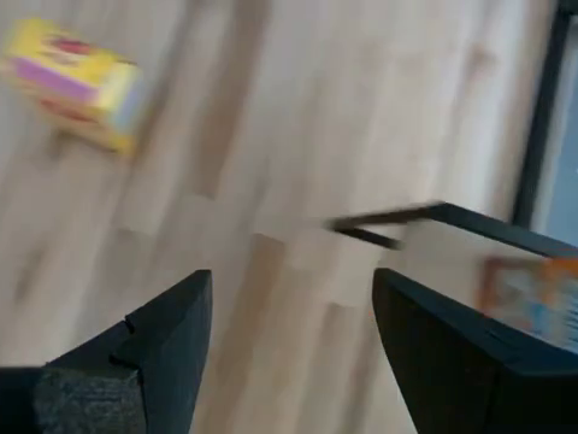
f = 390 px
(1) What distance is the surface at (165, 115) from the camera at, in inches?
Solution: 14.5 inches
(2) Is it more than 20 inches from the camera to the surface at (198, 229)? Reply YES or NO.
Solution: NO
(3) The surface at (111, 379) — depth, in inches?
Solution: 2.0 inches
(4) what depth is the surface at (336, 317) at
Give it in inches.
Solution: 15.7 inches
